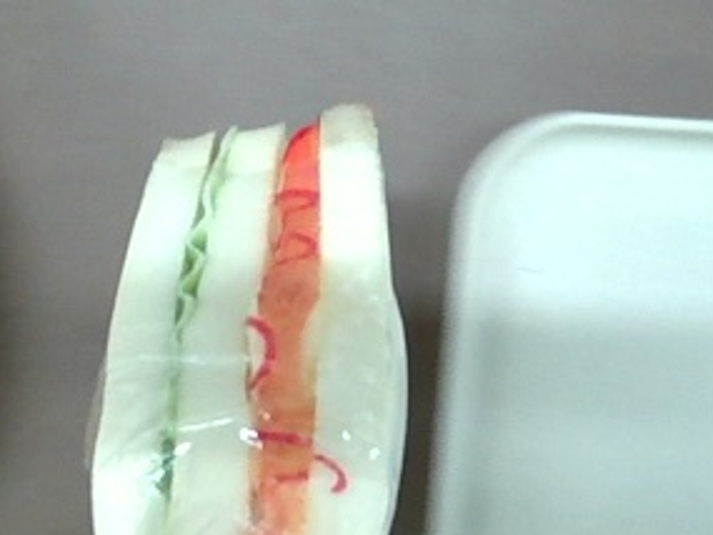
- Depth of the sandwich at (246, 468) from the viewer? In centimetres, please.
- 14.2cm
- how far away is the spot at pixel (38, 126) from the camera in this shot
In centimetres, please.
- 30.7cm
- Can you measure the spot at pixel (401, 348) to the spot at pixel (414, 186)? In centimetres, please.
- 15.1cm
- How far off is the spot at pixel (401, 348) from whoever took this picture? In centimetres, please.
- 16.2cm
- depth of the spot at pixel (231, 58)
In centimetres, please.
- 30.5cm
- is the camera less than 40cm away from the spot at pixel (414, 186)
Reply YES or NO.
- YES
